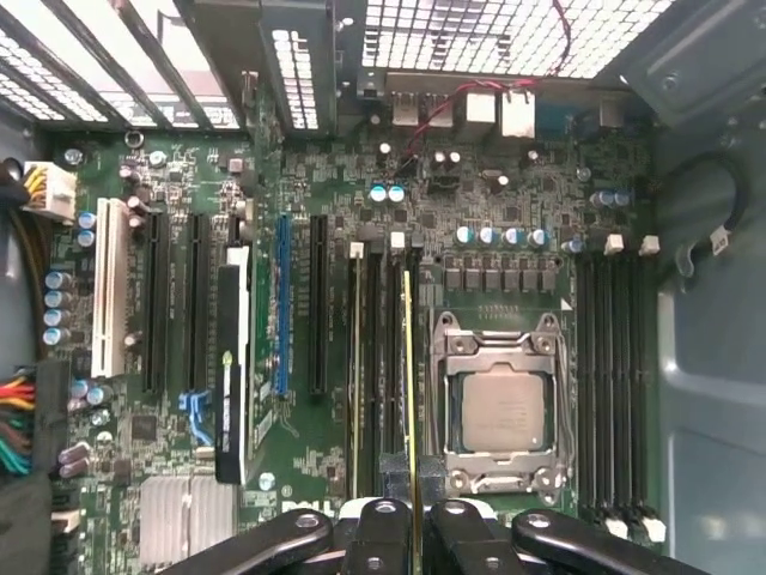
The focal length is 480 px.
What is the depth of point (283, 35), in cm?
15.9
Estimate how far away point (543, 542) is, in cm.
10.2
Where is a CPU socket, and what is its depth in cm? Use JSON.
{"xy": [506, 436], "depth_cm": 24.5}
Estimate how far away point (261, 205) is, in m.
0.18
